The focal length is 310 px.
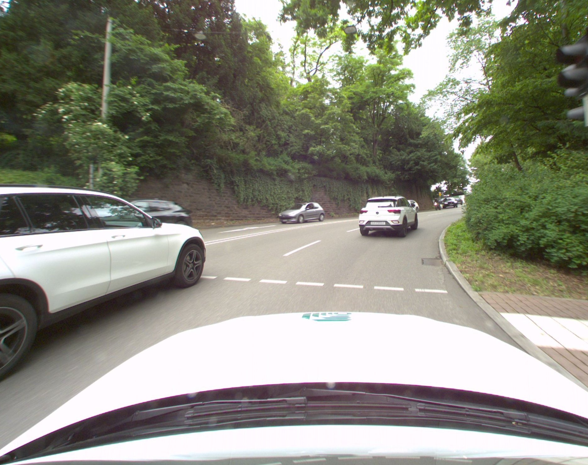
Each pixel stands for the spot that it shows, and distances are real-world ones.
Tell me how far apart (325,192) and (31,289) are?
85.8 feet

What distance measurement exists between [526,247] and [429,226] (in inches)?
324

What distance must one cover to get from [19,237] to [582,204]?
8.20 m

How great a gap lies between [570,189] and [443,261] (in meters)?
3.10

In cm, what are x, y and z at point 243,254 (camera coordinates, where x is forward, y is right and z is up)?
(855, -131, -54)

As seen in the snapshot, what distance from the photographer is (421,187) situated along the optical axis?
4086 cm

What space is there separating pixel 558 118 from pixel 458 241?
863 cm

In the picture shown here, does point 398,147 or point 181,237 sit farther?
point 398,147

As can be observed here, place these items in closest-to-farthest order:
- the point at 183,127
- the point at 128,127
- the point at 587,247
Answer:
the point at 587,247 → the point at 128,127 → the point at 183,127

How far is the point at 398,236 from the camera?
1110 cm

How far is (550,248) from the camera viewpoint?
553 cm

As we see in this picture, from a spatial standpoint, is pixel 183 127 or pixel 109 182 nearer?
pixel 109 182

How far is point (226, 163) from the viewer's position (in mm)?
20698

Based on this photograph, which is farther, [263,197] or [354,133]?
[354,133]

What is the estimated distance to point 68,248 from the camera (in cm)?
342

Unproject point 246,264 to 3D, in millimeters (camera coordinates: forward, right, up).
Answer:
(7231, -1039, -694)

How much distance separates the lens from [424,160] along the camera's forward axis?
3451 centimetres

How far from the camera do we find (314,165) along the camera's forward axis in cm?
2818

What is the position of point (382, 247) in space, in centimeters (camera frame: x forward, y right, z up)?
(925, 277, -44)

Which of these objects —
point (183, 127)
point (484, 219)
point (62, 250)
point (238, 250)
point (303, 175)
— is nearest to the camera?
point (62, 250)

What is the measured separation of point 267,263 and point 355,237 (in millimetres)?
5120

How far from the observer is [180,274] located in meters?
5.33

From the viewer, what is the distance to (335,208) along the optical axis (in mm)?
29235
